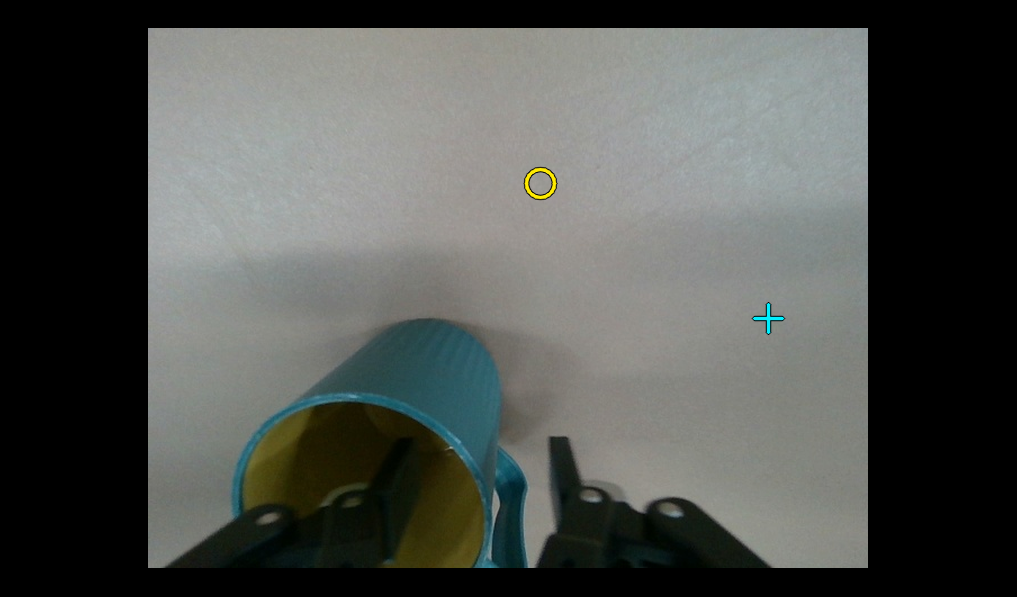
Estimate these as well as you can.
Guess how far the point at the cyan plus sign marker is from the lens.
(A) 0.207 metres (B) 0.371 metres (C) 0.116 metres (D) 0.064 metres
A
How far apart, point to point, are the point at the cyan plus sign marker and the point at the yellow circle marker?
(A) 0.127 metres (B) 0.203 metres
A
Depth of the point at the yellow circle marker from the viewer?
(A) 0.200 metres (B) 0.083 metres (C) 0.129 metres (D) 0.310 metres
A
